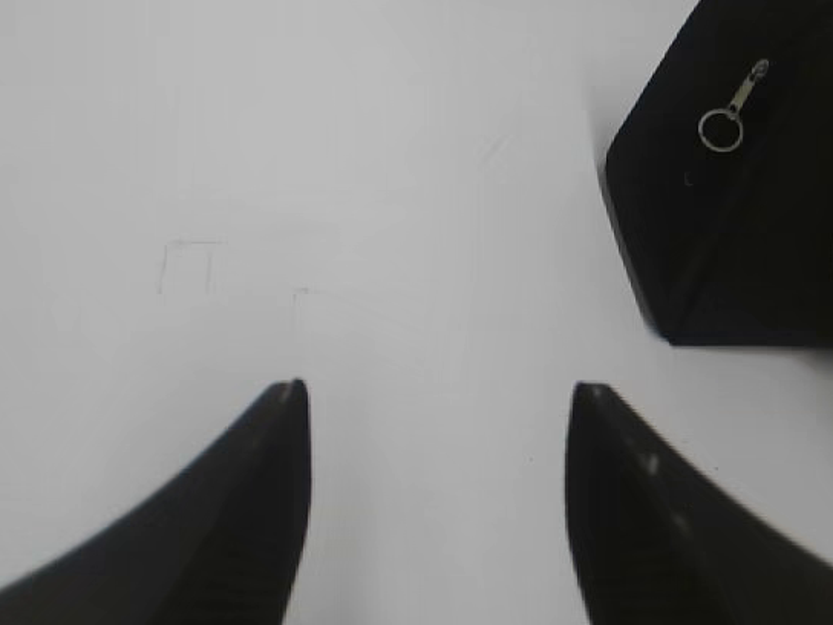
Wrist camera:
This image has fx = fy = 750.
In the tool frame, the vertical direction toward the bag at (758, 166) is down.
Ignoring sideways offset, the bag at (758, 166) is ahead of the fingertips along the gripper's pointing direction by 25.8 cm.
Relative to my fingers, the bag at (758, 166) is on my right.
